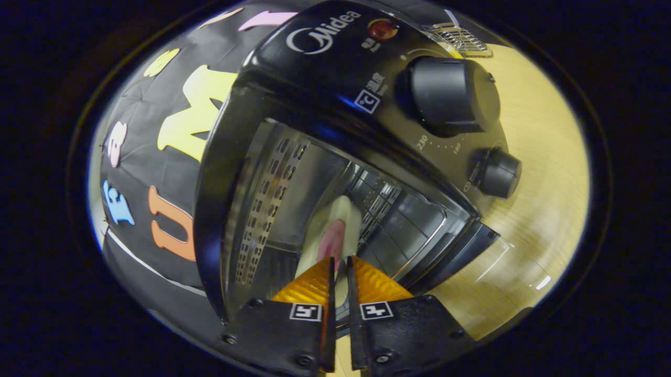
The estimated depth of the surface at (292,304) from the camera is 2.5 inches.
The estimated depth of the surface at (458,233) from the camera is 4.4 inches.
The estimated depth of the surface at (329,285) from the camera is 3.6 inches.
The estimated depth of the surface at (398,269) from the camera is 5.7 inches.
